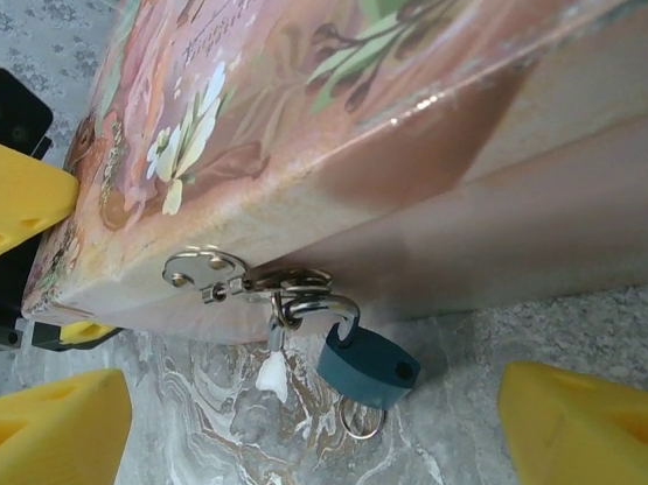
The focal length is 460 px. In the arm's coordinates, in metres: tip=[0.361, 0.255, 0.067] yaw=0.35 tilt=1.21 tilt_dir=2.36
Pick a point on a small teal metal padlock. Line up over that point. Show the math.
Small teal metal padlock: pixel (368, 364)
Going straight down, the gripper lands at: (453, 410)
Offset right in the image ≈ -0.006 m
Offset up in the image ≈ 0.010 m
Image right, in the arm's axes = (cos(yaw), sin(yaw)) = (cos(0.35), sin(0.35)) = (0.939, 0.343)
Image up, in the arm's axes = (-sin(yaw), cos(yaw)) = (-0.343, 0.939)
Move = offset right · image right + offset up · image up = -0.006 · (0.939, 0.343) + 0.010 · (-0.343, 0.939) = (-0.009, 0.007) m
Target = tip + move = (0.361, 0.255) + (-0.009, 0.007) = (0.352, 0.262) m
Distance to move = √((-0.009)² + 0.007²) = 0.011 m
Lined up before moving (within 0.02 m)? 0.011 < 0.02, so yes
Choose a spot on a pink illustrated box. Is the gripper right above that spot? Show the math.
Pink illustrated box: pixel (401, 76)
Going straight down, the gripper lands at: (453, 410)
Offset right in the image ≈ 0.055 m (measured in the arm's xy plane; from this camera angle, the point appears left of the landing spot)
Offset up in the image ≈ 0.018 m
Image right, in the arm's axes = (cos(yaw), sin(yaw)) = (cos(0.35), sin(0.35)) = (0.939, 0.343)
Image up, in the arm's axes = (-sin(yaw), cos(yaw)) = (-0.343, 0.939)
Move = offset right · image right + offset up · image up = 0.055 · (0.939, 0.343) + 0.018 · (-0.343, 0.939) = (0.045, 0.036) m
Target = tip + move = (0.361, 0.255) + (0.045, 0.036) = (0.406, 0.291) m
Distance to move = √(0.045² + 0.036²) = 0.058 m
Lined up (within 0.02 m)? 0.058 ≥ 0.02, so no
